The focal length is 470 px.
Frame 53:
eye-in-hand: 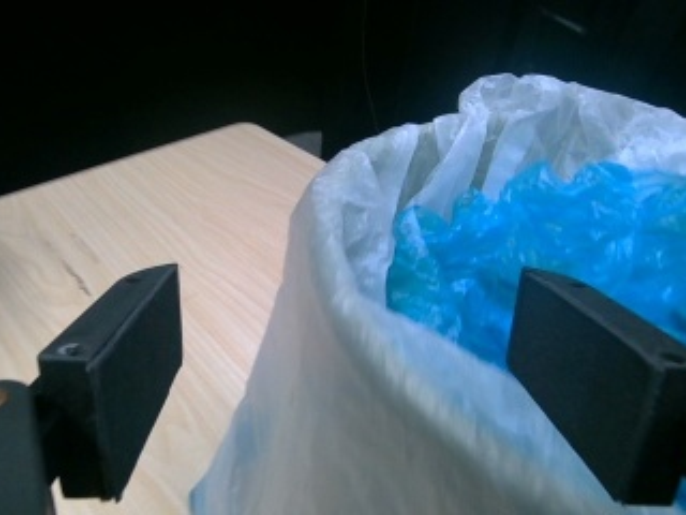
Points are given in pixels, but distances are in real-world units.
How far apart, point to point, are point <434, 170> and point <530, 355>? A straight line from point <434, 170> to point <530, 355> would be 151 mm long.
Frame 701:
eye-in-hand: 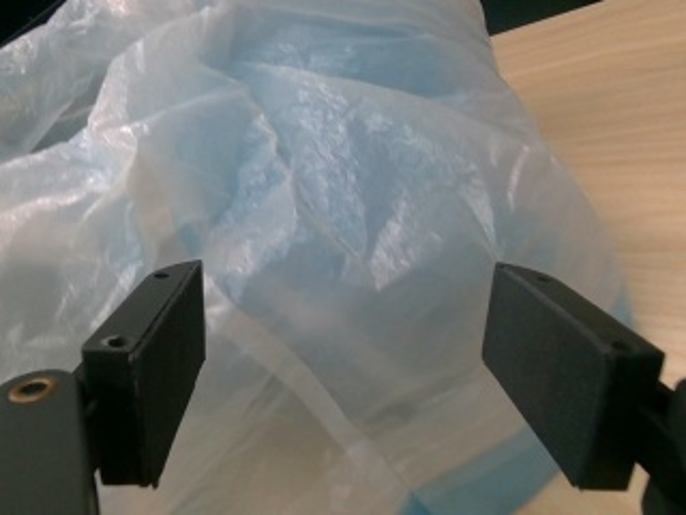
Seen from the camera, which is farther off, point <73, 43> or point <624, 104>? Looking at point <73, 43> and point <624, 104>, the one further back is point <624, 104>.
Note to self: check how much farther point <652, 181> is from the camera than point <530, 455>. Subtracting the depth of point <530, 455> from that of point <652, 181> gives 59 mm.
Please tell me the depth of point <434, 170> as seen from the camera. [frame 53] Point <434, 170> has a depth from the camera of 234 mm.
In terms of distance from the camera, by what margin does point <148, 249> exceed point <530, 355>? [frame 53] Point <148, 249> is more remote from the camera than point <530, 355> by 350 mm.
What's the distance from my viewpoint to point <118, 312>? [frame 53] The depth at point <118, 312> is 74 mm.
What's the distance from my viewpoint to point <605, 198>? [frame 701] The distance from the camera to point <605, 198> comes out to 238 mm.
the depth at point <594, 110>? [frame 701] Point <594, 110> sits 291 mm from the camera.
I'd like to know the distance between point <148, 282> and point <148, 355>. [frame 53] The 3D distance between point <148, 282> and point <148, 355> comes to 14 mm.
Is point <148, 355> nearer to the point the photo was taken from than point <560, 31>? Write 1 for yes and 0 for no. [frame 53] 1
